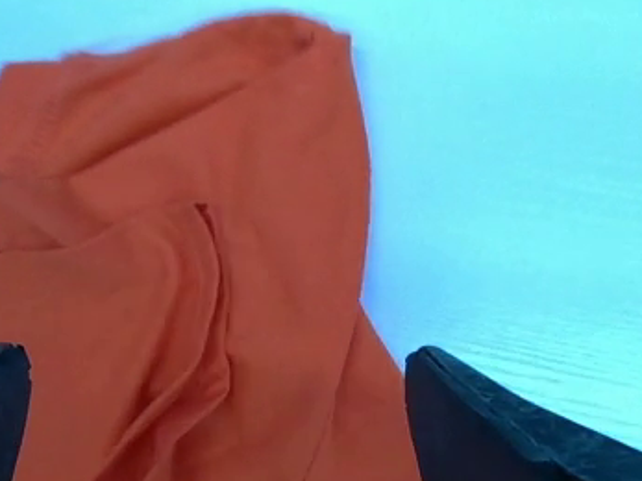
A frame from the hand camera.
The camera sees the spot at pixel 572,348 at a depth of 0.284 metres.
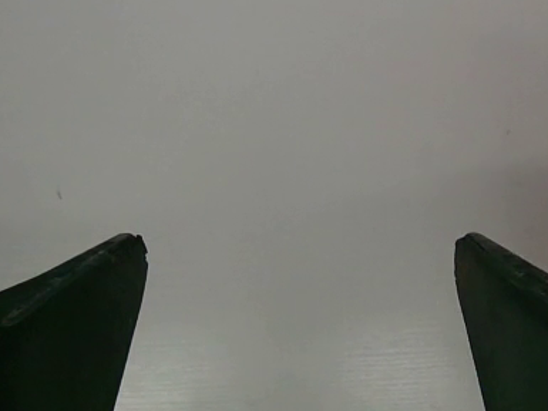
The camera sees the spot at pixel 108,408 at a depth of 0.130 metres.
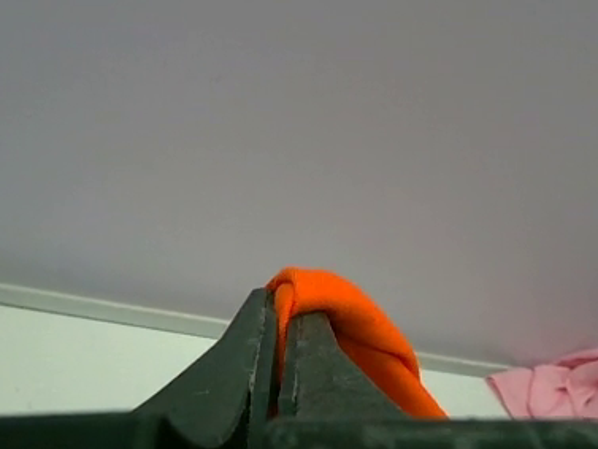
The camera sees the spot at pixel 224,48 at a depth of 0.612 metres.
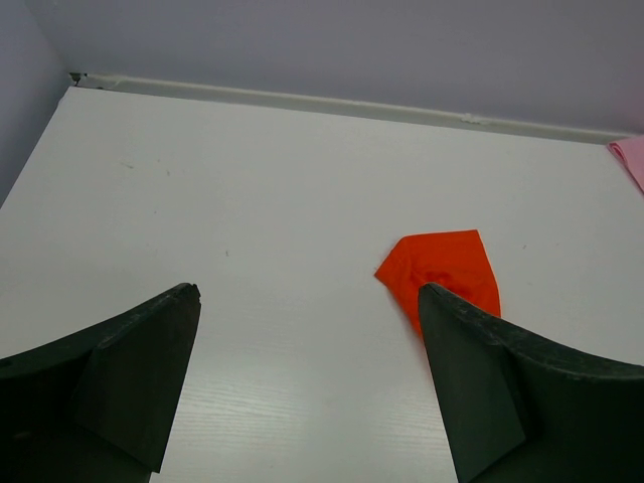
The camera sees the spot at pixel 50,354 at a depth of 0.081 metres.
